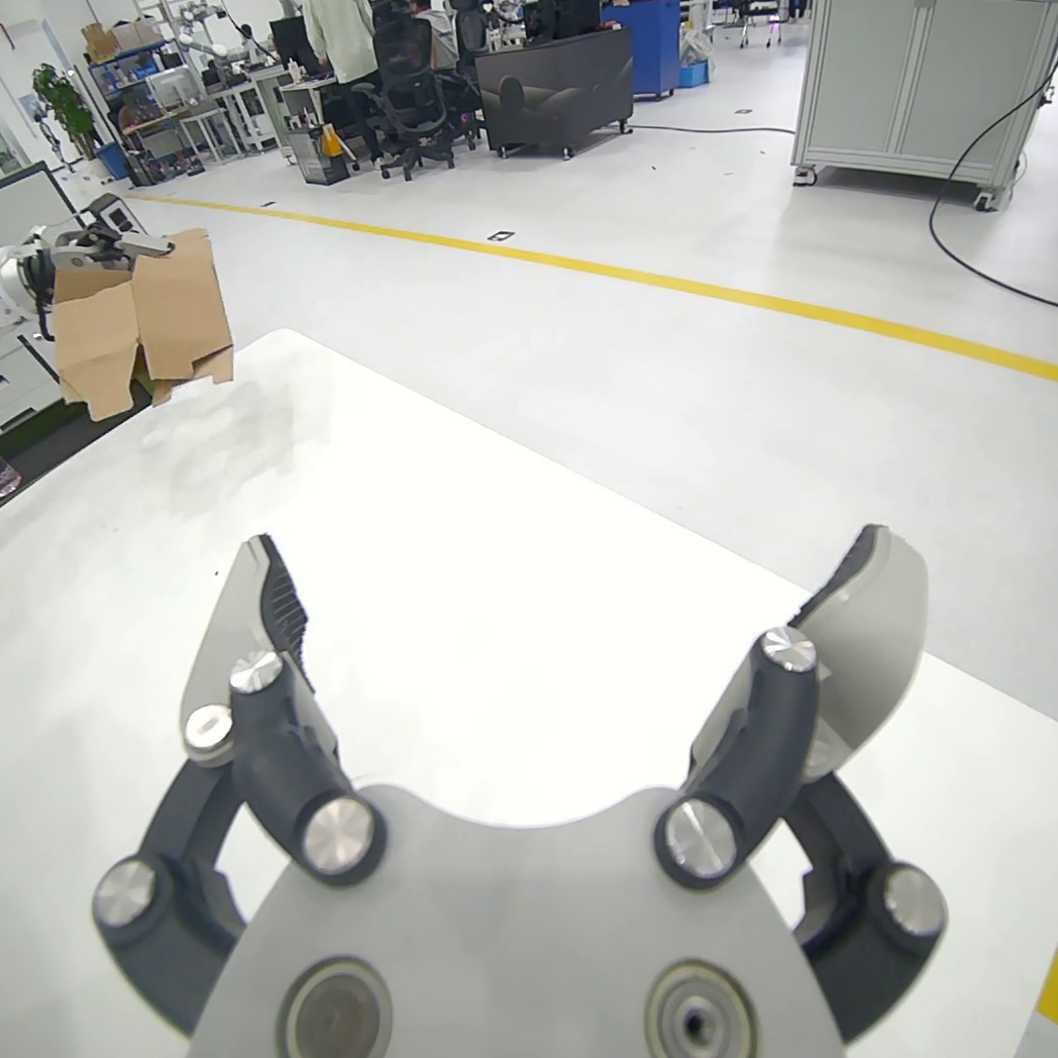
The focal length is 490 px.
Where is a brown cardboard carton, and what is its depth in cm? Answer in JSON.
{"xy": [161, 315], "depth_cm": 49.0}
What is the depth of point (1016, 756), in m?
0.255
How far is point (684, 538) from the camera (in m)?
0.394
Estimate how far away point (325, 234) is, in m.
2.532
